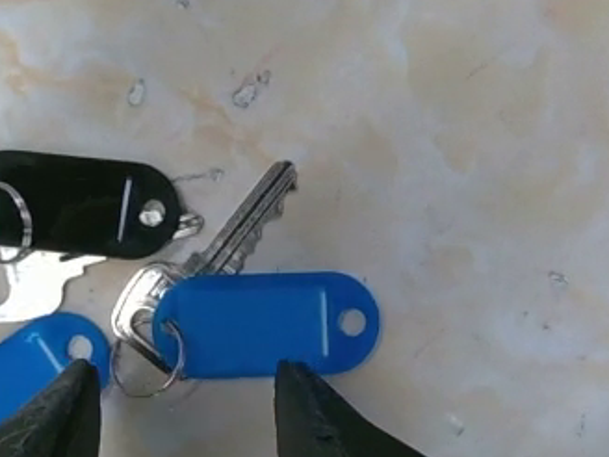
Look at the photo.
**Question:** Viewed upside down, would the silver key @ (233, 246) look lower in the photo than the blue tag @ (240, 324)?
**Answer:** yes

**Question:** In a top-to-bottom list of what's in the photo, would the blue tag @ (240, 324) be placed after the silver key @ (233, 246)?
**Answer:** yes

